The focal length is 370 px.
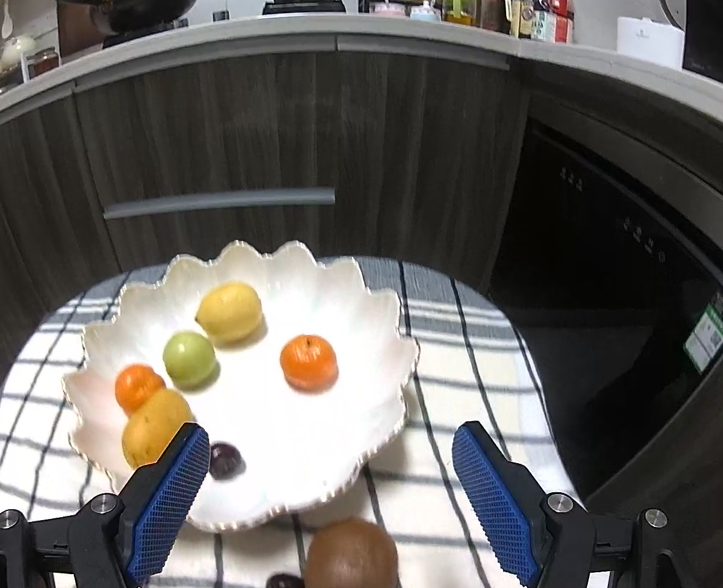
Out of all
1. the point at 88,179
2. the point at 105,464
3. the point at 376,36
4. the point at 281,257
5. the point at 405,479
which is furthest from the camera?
the point at 88,179

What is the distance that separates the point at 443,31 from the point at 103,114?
731mm

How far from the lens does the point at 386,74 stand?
25.59 inches

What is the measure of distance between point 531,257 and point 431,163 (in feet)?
0.957

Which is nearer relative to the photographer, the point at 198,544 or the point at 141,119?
the point at 198,544

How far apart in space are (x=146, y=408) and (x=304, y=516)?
13.8cm

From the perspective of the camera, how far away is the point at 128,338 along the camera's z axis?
0.301 m

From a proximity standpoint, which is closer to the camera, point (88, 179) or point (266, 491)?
point (266, 491)

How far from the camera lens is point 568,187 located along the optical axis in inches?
22.19

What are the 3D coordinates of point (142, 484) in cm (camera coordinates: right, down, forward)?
(-5.3, 4.6, 7.1)

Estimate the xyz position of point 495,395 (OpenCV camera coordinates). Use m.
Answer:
(0.126, 0.092, 0.323)

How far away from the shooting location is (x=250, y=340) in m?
0.352

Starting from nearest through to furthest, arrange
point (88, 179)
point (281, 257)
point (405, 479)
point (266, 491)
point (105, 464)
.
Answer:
1. point (105, 464)
2. point (266, 491)
3. point (405, 479)
4. point (281, 257)
5. point (88, 179)

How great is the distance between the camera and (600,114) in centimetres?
44.4

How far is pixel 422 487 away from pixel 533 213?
2.061ft

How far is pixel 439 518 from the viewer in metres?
0.230

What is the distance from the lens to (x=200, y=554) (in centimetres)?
19.3

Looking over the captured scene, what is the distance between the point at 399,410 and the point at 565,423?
1.697 ft

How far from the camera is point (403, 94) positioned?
2.221 ft

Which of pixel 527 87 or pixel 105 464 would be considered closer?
pixel 105 464

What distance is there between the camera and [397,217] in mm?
855

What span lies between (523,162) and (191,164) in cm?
71.9

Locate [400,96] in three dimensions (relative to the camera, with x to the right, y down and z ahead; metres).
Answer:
(0.084, -0.401, 0.679)
